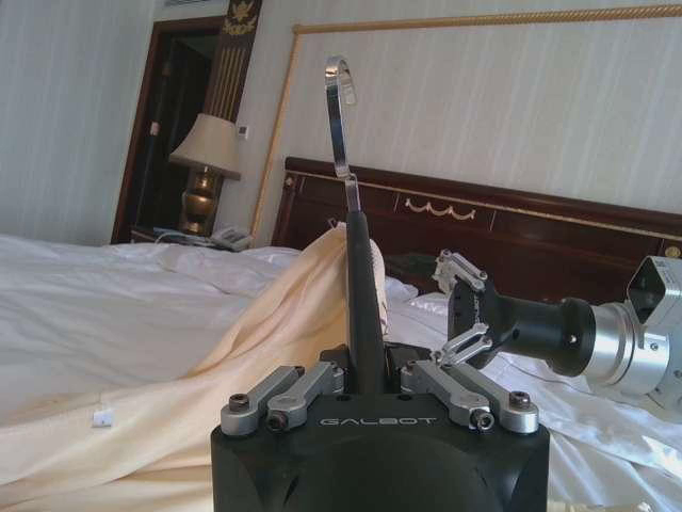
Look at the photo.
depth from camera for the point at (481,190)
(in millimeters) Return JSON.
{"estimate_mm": 1898}
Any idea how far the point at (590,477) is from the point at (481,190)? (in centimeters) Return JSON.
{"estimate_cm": 147.3}
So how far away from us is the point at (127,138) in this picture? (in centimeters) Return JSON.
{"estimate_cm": 343.4}
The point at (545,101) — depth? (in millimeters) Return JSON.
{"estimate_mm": 1836}
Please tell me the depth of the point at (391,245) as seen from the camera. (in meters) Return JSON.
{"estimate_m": 2.119}
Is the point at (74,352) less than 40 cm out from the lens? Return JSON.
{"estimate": false}
